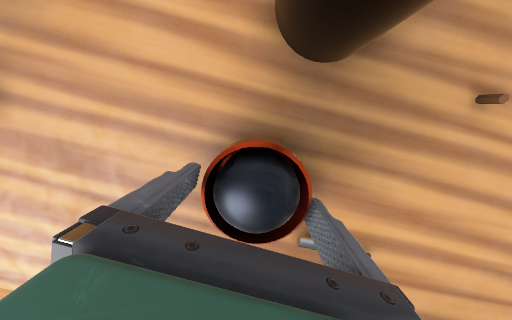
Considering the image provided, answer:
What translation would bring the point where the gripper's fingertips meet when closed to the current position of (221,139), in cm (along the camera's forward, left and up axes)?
(3.1, 3.7, 5.5)

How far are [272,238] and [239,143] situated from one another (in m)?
0.10

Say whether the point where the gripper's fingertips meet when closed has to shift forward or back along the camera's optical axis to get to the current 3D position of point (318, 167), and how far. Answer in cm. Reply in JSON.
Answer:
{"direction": "forward", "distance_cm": 3.7}

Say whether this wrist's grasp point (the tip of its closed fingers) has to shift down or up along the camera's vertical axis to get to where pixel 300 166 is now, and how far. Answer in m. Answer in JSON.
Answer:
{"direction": "up", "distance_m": 0.026}

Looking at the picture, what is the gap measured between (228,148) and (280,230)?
0.10m

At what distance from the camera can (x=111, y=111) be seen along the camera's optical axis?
0.684 feet

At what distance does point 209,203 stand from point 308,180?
0.09m

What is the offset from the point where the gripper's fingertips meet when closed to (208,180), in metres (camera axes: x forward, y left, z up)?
(-0.013, 0.041, 0.013)

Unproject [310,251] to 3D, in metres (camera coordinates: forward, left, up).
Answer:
(0.246, -0.072, -0.122)

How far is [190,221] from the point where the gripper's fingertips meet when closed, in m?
0.11

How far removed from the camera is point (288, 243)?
0.24 metres

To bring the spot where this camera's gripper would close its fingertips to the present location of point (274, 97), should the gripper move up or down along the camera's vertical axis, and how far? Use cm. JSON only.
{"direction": "up", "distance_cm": 10.0}

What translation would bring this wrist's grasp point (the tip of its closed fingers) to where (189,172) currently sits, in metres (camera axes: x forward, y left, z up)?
(-0.033, 0.051, 0.021)

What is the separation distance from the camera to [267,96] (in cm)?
20.2

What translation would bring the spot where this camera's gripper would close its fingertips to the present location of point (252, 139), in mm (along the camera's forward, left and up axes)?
(-16, 1, 50)

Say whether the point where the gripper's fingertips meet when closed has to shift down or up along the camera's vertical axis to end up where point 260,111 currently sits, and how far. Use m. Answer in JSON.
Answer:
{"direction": "up", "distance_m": 0.085}

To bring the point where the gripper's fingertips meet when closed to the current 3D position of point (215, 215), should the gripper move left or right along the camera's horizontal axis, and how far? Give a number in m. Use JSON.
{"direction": "left", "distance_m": 0.037}

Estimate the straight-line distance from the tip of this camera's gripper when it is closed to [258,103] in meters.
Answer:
0.10

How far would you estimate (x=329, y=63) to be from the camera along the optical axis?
19.4cm

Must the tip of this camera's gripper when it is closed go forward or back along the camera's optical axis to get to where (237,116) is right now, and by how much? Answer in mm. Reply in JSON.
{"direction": "forward", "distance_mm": 25}
